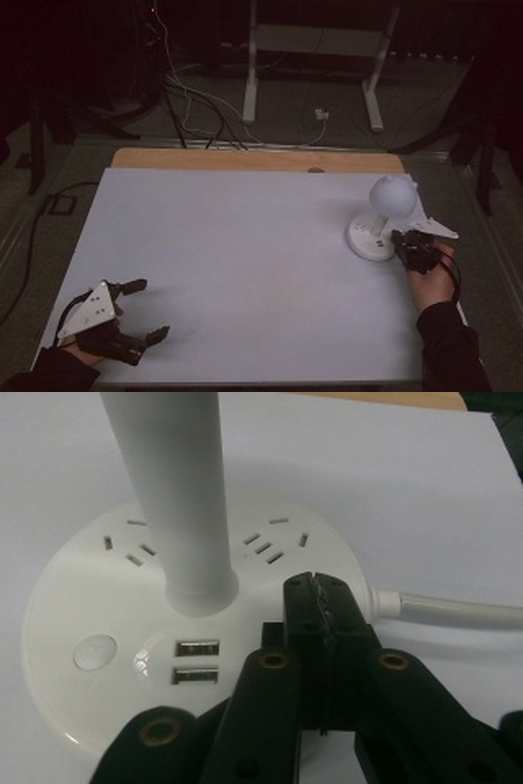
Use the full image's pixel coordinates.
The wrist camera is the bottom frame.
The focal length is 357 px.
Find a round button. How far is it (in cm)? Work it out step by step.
Location: (94, 653)
Opposite edges: (74, 659), (116, 645)
Size in pixels = sqrt((116 - 74)^2 + (659 - 645)^2) = 44 px
Physical size ≈ 1.3 cm
Depth = focal length * physical size / size in pixels = 357 * 1.3 / 44 = 10.5 cm
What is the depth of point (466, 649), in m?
0.15
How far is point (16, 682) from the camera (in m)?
0.13
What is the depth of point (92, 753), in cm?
9.1
